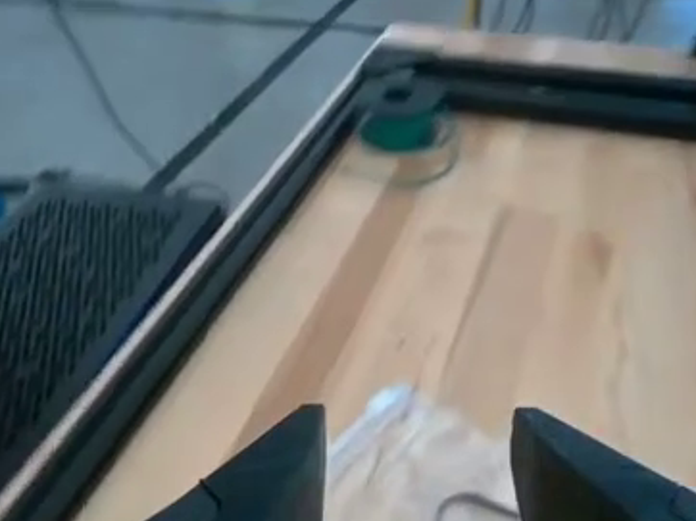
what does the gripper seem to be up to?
it looks like it's reaching for the crumpled whitish item on the table, though it's hard to be sure.
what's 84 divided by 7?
it's 12
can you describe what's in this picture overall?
a blurry view looks down at a light wooden tabletop with a dark raised edge, with two dark gripper fingers at the bottom. a crumpled whitish, see-through item lies between the fingers, and a round green and black object sits near the far corner. off to the left there's a dark ridged surface and some cables over a grey floor.
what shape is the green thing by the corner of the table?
round, like a short cylinder
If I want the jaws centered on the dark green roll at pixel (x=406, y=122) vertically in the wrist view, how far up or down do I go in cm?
A correction of 4.3 cm up.
